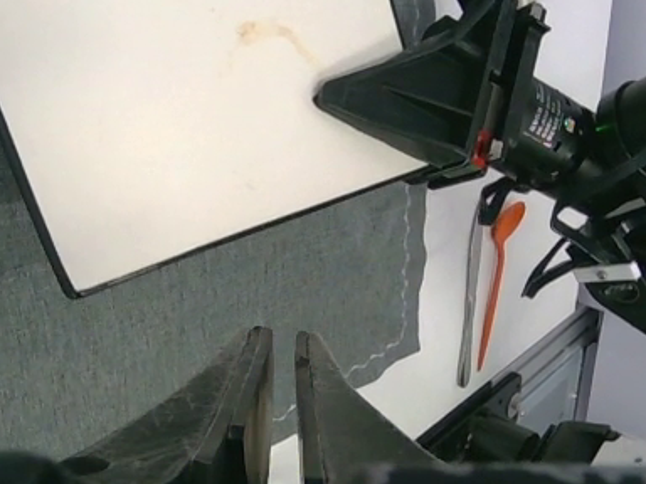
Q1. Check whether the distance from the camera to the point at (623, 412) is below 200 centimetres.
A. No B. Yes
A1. B.

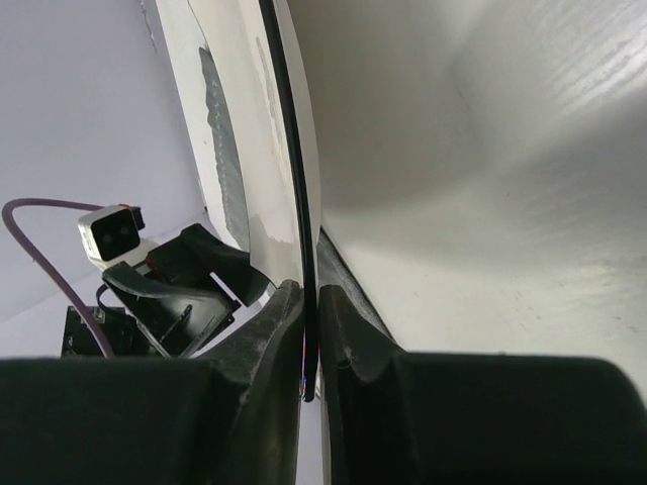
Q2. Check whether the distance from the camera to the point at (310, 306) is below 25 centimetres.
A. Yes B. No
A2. A.

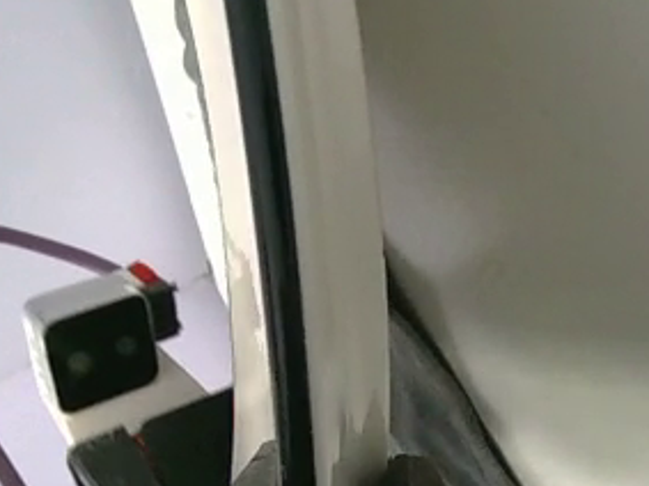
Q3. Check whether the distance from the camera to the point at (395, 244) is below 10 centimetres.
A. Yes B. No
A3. B.

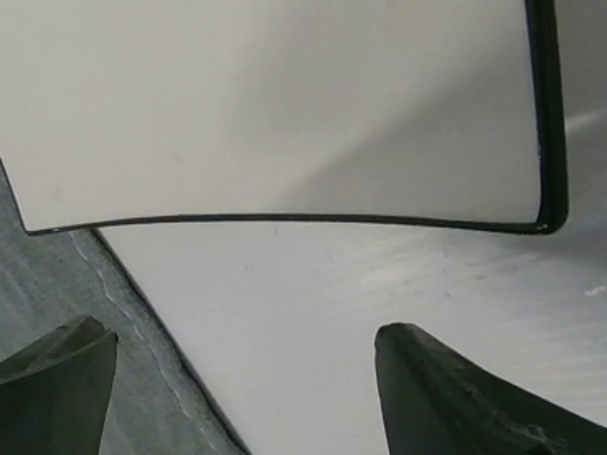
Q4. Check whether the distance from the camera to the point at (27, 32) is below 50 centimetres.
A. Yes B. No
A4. A.

